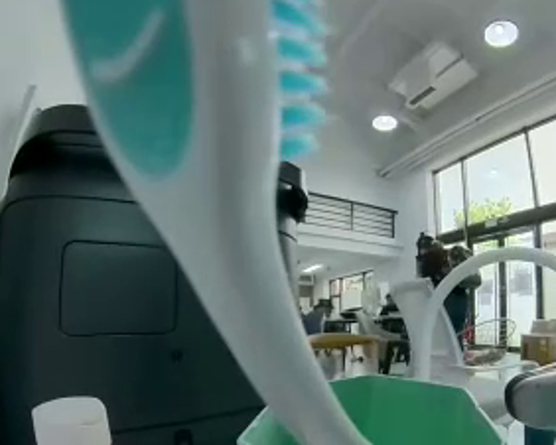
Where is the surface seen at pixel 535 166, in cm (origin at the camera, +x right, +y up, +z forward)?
(434.8, 133.2, 417.8)

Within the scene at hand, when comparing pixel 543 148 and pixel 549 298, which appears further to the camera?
pixel 543 148

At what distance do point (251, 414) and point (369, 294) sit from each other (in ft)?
20.719

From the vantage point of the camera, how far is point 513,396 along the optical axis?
0.297 ft

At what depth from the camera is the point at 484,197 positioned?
5.040m

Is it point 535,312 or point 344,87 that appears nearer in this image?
point 535,312

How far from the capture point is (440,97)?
5.497m

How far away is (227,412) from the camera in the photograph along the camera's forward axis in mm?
409

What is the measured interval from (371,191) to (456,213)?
79.41 inches

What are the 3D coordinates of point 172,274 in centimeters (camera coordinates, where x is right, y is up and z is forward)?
(-15.4, -6.9, 43.7)

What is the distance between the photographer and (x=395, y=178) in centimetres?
697.0

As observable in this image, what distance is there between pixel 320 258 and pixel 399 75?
4.022 m

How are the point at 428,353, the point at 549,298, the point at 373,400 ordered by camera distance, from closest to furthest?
the point at 373,400
the point at 428,353
the point at 549,298

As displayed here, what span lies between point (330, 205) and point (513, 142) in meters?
3.903

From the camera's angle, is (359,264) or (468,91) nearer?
(468,91)

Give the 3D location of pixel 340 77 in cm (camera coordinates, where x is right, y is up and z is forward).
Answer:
(103.5, 276.9, 563.1)

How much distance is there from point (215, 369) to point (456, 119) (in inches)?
250.65

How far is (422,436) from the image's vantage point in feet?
0.267

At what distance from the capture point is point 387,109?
6.142 metres

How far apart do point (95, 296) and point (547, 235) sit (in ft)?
18.922

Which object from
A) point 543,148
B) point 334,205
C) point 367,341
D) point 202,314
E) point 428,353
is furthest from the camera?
point 334,205

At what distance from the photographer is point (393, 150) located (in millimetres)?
6743

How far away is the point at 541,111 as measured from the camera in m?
3.984
